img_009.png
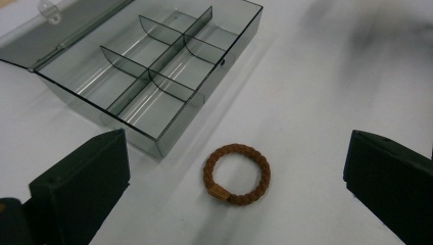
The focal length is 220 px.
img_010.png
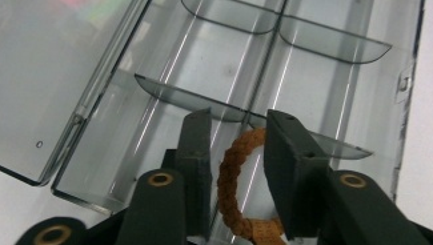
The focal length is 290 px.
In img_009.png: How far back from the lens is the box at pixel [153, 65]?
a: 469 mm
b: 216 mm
b
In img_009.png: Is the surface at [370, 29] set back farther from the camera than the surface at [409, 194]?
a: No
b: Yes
b
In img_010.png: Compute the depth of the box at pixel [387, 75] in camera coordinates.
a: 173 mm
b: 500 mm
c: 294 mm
a
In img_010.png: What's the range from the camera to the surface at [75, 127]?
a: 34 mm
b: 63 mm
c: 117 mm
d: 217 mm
c
